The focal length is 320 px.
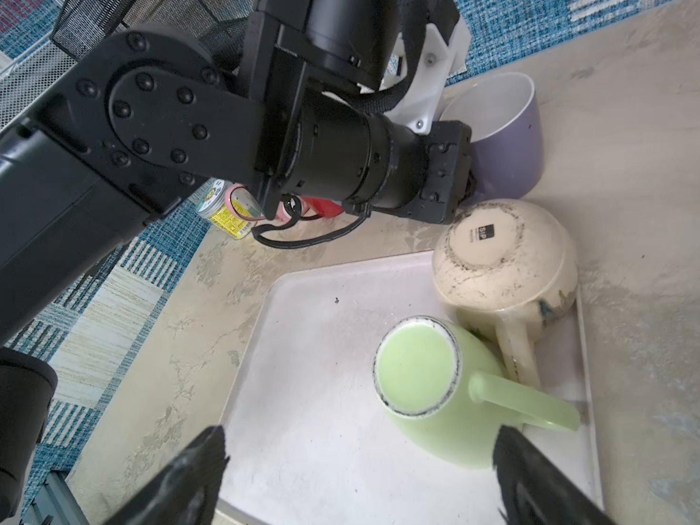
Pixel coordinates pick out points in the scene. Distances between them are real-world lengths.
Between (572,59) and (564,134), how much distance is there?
0.390ft

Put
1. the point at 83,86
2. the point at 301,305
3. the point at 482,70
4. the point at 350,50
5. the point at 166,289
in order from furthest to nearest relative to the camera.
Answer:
1. the point at 166,289
2. the point at 482,70
3. the point at 301,305
4. the point at 350,50
5. the point at 83,86

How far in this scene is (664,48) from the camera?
1.042 ft

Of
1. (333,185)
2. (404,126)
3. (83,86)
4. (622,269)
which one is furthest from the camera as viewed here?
(622,269)

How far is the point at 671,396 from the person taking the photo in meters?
0.192

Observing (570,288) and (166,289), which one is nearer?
(570,288)

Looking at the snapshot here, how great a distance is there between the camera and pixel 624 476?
186 millimetres

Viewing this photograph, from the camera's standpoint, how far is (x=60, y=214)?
0.137m

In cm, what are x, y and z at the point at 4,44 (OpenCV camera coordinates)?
(-59.8, -35.4, 57.9)

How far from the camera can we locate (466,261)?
21.7cm

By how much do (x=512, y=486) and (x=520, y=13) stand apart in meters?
0.544

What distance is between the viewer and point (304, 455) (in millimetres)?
316

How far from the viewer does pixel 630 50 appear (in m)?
0.340

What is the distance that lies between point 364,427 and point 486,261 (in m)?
0.185

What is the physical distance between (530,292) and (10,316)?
0.895ft

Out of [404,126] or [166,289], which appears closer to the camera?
[404,126]

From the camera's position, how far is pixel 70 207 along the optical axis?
13.7 centimetres

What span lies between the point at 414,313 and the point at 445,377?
0.511ft

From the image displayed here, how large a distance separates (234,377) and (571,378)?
1.287ft

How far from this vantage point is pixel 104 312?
2.233 ft

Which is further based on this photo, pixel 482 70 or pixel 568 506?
pixel 482 70

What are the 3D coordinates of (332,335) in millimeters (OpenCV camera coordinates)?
(-20, 80, 376)

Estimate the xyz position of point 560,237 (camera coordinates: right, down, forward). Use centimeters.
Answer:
(13.8, -1.5, 20.6)
